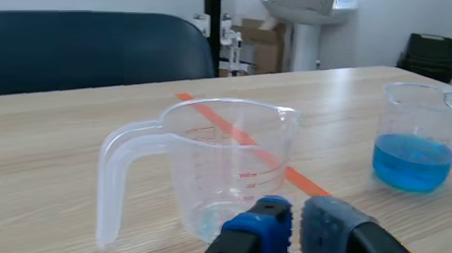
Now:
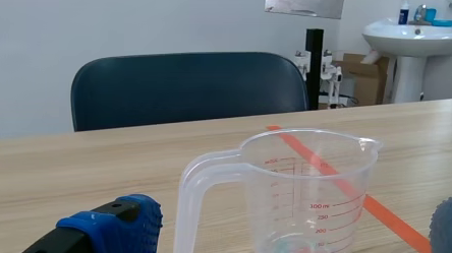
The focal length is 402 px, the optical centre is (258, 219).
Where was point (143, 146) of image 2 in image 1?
[40, 116]
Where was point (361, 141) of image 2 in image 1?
[281, 111]
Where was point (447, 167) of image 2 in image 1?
[350, 133]
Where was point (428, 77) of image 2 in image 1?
[322, 46]
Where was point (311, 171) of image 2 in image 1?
[231, 140]
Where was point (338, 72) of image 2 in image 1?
[238, 38]
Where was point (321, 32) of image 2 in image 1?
out of view
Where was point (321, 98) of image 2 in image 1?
[221, 64]
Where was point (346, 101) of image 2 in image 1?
[247, 67]
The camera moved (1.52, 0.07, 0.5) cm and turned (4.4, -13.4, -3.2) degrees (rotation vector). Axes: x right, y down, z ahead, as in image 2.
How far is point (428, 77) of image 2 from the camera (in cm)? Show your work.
Same point in image 1: (322, 46)
Lens distortion: small
With the camera's turn undone = (322, 46) rotated by (-4.4, 13.4, 3.2) degrees = (430, 78)
Disparity in x = 430 - 428 = 2 px, too small to triangulate
Depth by eye: about 266.5 cm
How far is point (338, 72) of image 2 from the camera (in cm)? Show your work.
Same point in image 1: (238, 38)
Lens distortion: small
With the camera's turn undone = (238, 38) rotated by (-4.4, 13.4, 3.2) degrees = (341, 73)
Disparity in x = 341 - 338 = 3 px, too small to triangulate
Depth by eye: about 223.5 cm
